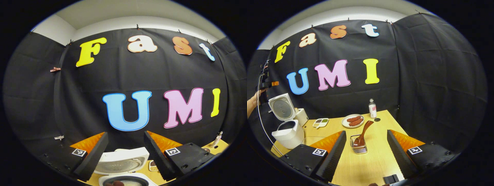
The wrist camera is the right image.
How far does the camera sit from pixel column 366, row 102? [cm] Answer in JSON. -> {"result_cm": 91.5}
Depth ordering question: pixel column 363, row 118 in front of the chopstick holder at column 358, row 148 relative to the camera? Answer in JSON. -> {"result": false}
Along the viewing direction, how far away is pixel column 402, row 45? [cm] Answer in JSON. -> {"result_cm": 78.7}
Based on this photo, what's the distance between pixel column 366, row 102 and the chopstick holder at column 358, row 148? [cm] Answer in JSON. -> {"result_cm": 63.2}
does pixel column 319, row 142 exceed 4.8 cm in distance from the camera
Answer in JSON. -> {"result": true}
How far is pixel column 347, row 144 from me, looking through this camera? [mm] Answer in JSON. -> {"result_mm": 408}
